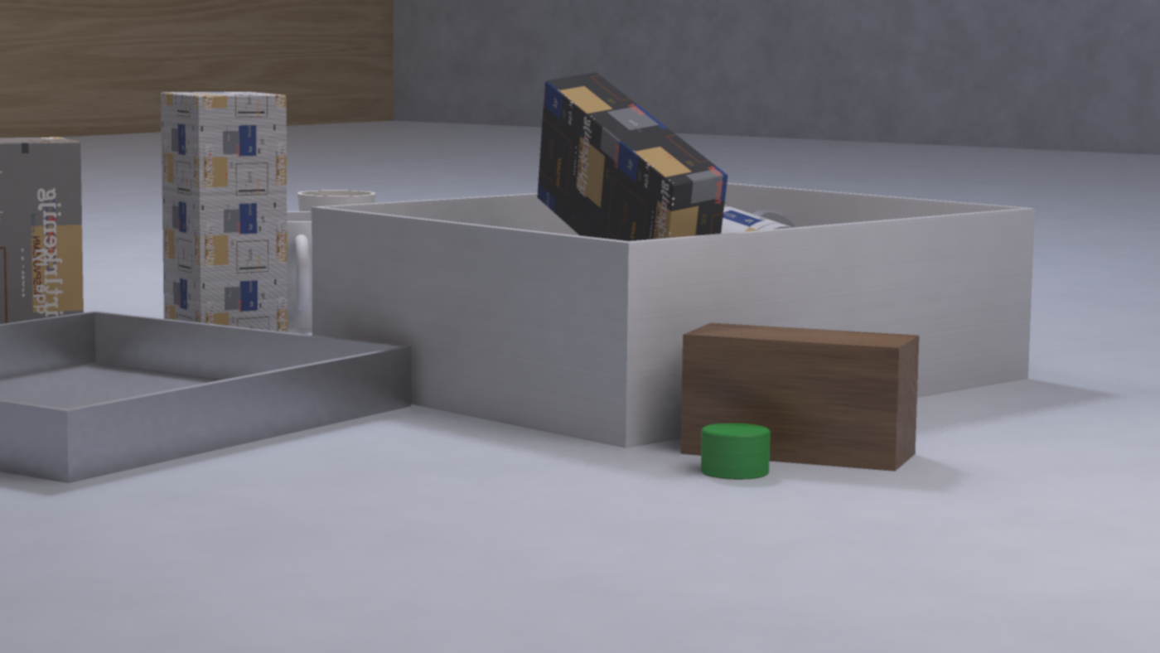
closer to camera (the box at pixel (224,208) vs the cylinder at pixel (735,451)): cylinder
distance from camera to the point at (486,201) (cm): 161
larger camera distance the point at (980,631) or the block at pixel (804,392): block at pixel (804,392)
the point at (250,244) z-depth (cm): 168
the point at (175,393) depth from viewpoint (cm): 126
the point at (664,435) z distance from camera (cm): 134
estimated 3D distance, the cylinder at pixel (735,451) to the block at pixel (804,392) (cm): 7
